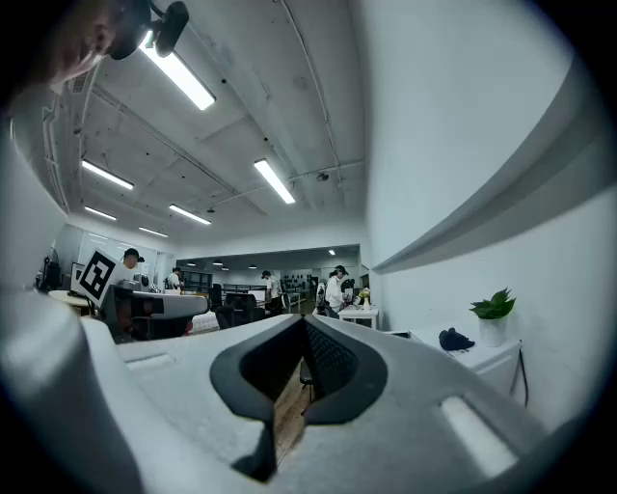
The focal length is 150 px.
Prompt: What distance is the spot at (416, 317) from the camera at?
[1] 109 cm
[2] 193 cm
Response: 1

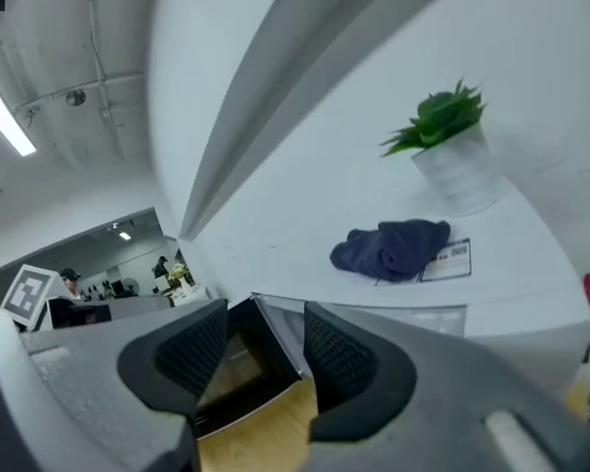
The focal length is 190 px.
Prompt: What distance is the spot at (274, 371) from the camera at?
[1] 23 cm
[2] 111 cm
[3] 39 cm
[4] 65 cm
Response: 3

